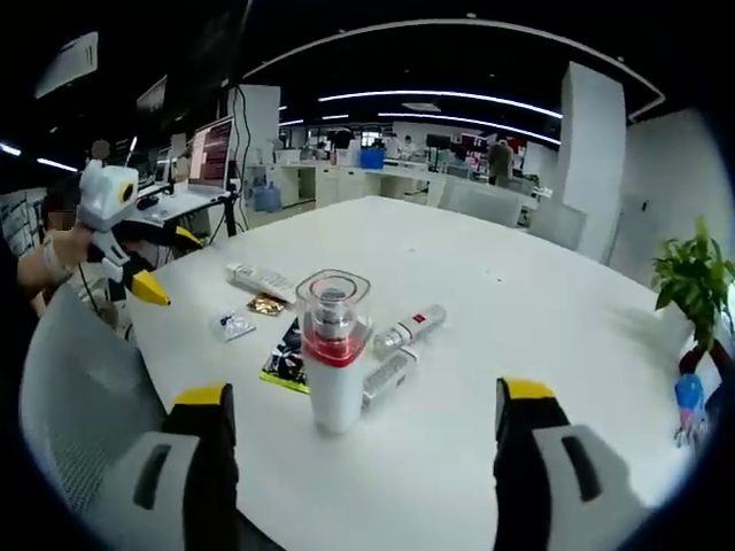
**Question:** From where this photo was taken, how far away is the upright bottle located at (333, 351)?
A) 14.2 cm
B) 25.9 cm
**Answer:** A

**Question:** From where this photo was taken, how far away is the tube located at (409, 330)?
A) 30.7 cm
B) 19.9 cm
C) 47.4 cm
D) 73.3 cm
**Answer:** A

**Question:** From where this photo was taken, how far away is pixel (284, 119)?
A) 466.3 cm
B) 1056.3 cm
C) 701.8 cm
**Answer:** A

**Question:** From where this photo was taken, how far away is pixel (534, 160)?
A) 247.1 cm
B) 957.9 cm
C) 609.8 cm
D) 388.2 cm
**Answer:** D

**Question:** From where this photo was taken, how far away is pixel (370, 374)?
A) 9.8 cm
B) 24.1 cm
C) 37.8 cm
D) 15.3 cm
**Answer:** B

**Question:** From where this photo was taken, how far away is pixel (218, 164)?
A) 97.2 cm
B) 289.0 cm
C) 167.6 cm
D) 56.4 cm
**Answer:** D

